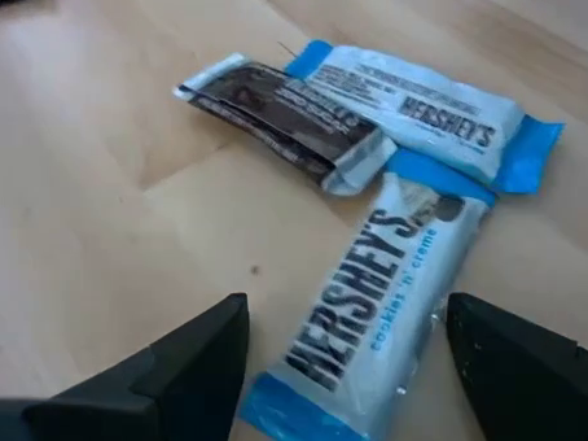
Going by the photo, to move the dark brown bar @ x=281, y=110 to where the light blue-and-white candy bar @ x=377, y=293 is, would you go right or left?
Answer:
right
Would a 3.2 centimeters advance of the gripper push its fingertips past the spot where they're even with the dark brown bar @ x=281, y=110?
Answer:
no
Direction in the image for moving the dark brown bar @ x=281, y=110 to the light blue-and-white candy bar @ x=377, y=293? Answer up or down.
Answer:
down
